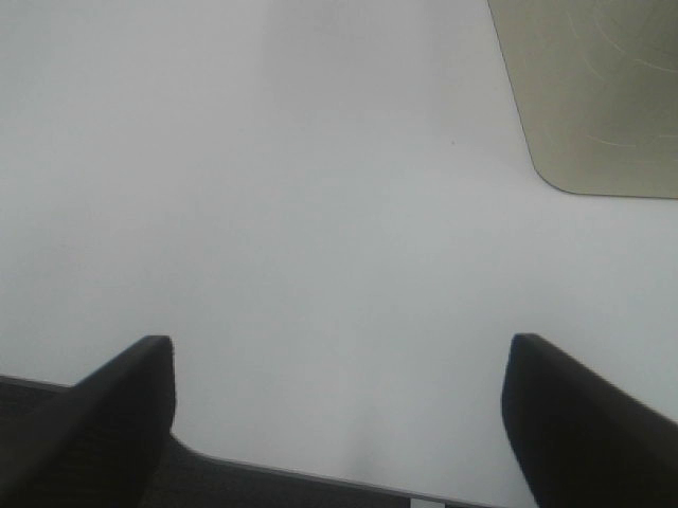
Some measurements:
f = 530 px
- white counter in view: True.
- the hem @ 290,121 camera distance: No hem visible.
